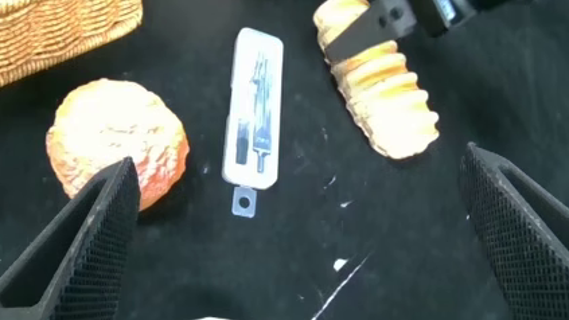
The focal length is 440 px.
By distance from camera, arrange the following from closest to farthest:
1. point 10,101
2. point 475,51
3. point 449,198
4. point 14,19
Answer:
1. point 14,19
2. point 10,101
3. point 449,198
4. point 475,51

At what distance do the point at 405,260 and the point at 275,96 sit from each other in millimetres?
153

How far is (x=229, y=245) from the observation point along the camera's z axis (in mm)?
265

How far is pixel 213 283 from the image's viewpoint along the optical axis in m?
0.251

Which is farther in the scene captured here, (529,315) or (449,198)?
(449,198)

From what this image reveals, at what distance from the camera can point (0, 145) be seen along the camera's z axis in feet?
0.769

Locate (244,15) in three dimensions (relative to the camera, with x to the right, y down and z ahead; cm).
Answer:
(-3.3, -11.7, 35.7)

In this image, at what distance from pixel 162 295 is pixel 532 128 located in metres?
0.405

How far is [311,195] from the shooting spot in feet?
1.007

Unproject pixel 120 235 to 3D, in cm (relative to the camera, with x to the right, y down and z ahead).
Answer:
(-4.2, 1.9, 10.7)

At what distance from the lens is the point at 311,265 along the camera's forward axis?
0.928 ft

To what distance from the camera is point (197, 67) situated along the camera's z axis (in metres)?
0.314

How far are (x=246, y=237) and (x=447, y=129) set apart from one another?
225 mm

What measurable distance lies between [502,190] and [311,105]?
0.809 feet

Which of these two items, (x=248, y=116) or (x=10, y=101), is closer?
(x=10, y=101)

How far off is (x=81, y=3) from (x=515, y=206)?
0.799 ft

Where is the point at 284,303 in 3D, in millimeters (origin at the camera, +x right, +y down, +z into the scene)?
(0, 88, 264)

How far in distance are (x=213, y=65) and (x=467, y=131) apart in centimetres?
24.2

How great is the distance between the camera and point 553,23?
1.879ft

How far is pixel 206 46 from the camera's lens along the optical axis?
326 mm

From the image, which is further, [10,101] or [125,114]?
[10,101]

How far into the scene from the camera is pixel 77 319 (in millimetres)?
79

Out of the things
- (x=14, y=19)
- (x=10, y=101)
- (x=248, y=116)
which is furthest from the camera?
(x=248, y=116)
